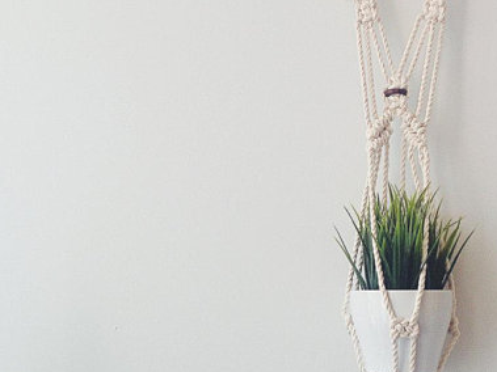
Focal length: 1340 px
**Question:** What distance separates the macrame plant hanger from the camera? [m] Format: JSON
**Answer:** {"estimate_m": 1.60}

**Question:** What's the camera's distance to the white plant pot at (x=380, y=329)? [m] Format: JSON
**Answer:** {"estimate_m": 1.51}

